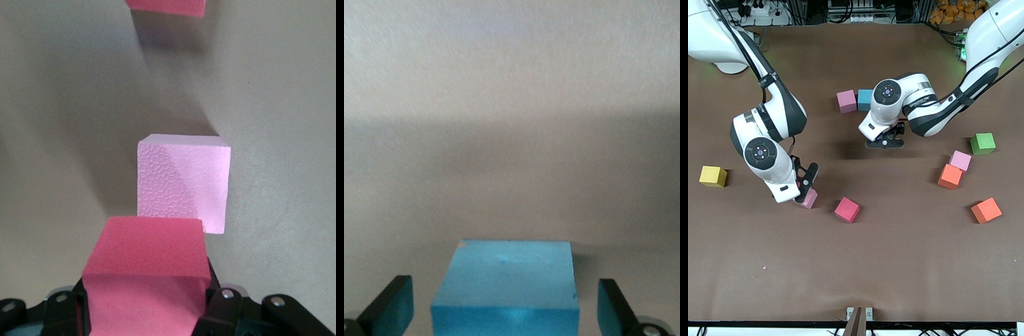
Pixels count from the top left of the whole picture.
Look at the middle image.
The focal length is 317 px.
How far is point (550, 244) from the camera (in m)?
0.174
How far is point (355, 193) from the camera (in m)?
0.172
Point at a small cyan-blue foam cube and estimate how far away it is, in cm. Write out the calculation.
Location: (505, 307)
Opposite edges: (432, 303), (578, 303)
Size in the image = 578 - 432 = 146 px
Actual size ≈ 5.9 cm
Distance = focal length * actual size / size in the image = 317 * 5.9 / 146 = 12.8 cm
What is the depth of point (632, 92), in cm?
15.4
